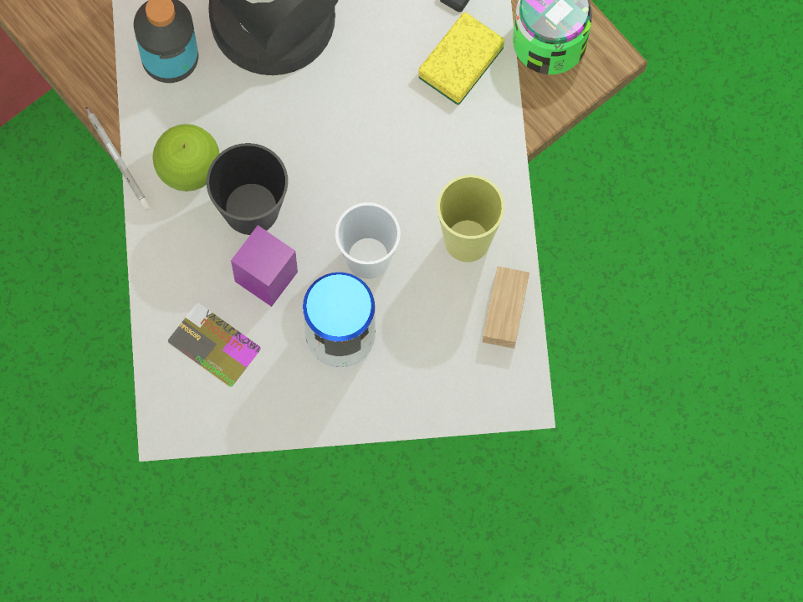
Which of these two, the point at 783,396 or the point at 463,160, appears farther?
the point at 783,396

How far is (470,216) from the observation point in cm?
282.7

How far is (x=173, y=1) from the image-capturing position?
2801mm

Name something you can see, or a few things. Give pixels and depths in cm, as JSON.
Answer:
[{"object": "can", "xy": [340, 318], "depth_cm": 269.6}, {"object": "cup", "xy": [469, 216], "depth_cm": 282.8}]

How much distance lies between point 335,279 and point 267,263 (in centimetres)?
8.4

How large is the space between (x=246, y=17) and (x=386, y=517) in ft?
3.653

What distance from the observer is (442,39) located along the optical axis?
2.875 m

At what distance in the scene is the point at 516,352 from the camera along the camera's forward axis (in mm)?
2801

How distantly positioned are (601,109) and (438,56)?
1047mm

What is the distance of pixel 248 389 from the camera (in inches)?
109.77

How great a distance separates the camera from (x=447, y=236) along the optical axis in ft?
9.017

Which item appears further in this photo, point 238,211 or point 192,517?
point 192,517

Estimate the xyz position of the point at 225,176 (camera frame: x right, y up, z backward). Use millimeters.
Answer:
(-187, 133, -2806)

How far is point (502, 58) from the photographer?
2.896m

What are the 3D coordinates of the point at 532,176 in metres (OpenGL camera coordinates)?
(0.191, 0.181, -3.852)

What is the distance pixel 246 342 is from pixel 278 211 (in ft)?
0.471

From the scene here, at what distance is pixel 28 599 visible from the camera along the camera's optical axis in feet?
12.047
